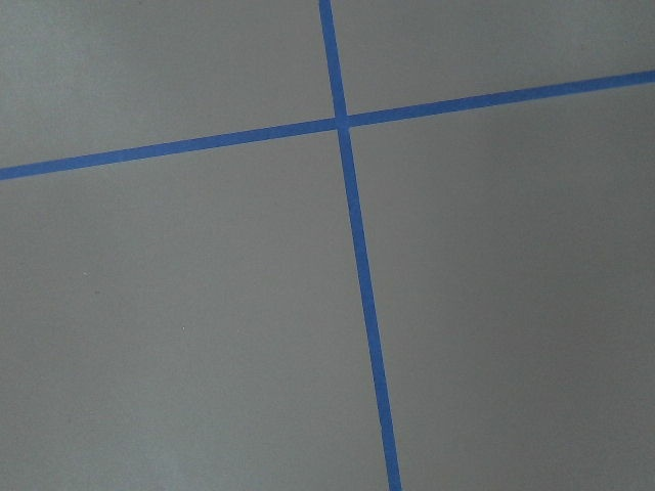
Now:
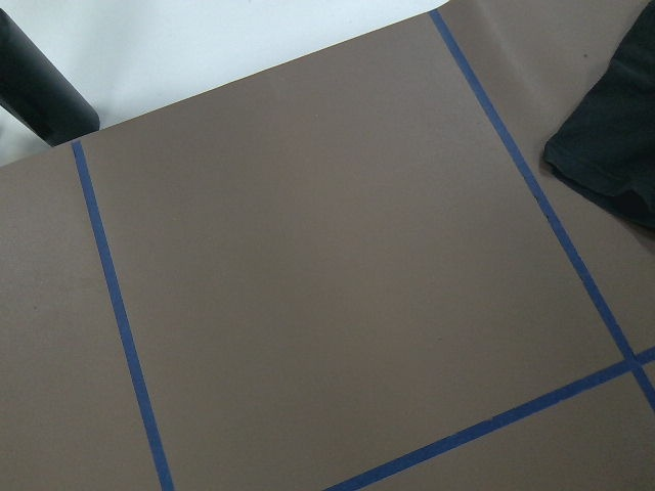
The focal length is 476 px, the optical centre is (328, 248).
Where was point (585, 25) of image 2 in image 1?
out of view
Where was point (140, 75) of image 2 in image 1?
out of view
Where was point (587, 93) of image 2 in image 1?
out of view
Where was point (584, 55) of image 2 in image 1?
out of view
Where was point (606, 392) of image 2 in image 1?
out of view
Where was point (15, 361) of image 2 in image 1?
out of view
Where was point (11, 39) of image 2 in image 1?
out of view
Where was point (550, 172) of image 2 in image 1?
out of view
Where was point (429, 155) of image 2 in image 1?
out of view
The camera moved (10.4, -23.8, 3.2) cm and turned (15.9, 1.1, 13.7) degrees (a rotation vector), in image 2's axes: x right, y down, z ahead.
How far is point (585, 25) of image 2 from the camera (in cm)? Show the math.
Same point in image 1: out of view, so can't triangulate
Estimated depth ≈ 50.4 cm
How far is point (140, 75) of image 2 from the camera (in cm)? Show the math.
Same point in image 1: out of view, so can't triangulate
Estimated depth ≈ 63.1 cm
